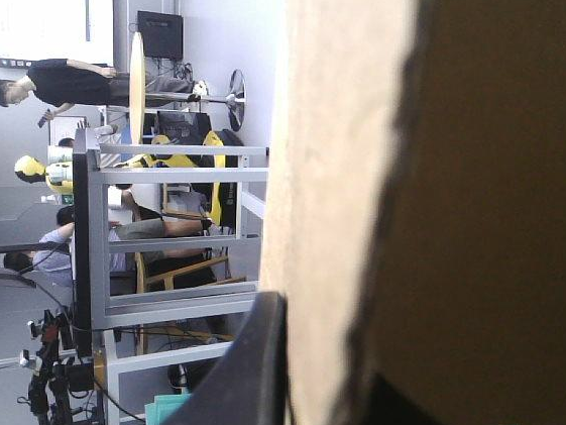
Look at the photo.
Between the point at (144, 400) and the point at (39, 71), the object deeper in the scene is the point at (39, 71).
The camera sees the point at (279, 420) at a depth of 0.3 feet.
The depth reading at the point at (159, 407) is 8.5 feet.
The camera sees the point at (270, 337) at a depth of 0.3 feet.
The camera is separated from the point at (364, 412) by 0.2 feet.
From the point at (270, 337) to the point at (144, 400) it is 12.4 feet.
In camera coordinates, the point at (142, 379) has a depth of 11.5 feet.
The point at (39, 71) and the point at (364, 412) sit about 18.4 feet from each other.
